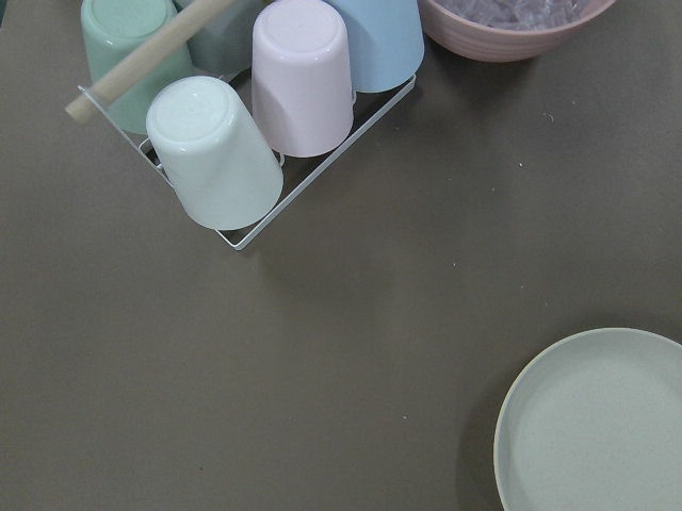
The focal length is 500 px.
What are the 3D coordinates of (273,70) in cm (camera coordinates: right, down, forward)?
(-4.2, -11.5, 30.3)

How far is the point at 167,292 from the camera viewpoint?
42.8 centimetres

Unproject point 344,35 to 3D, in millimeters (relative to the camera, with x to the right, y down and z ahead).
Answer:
(2, -137, 305)

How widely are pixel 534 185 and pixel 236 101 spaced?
0.28 meters

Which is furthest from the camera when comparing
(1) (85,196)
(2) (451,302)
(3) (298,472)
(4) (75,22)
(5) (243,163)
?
(4) (75,22)

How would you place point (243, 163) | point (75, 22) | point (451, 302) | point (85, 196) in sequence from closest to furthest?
1. point (243, 163)
2. point (451, 302)
3. point (85, 196)
4. point (75, 22)

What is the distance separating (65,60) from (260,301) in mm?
308

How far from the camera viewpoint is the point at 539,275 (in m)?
0.42

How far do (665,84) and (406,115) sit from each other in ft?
0.80

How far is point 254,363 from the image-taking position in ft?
1.36

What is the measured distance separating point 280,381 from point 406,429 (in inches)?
4.30

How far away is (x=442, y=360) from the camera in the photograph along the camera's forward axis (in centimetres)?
41.1

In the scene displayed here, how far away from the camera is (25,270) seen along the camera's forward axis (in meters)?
0.43

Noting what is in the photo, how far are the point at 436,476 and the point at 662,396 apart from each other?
19.5 cm

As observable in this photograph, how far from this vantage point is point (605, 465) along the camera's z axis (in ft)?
1.28

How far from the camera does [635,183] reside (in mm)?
439

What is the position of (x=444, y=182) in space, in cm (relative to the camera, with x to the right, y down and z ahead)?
(9.2, -6.8, 44.4)

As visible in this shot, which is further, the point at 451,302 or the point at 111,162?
the point at 111,162

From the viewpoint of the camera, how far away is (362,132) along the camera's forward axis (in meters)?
0.45

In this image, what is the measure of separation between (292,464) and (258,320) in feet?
0.39

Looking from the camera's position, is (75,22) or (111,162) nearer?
(111,162)

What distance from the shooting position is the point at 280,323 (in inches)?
16.55
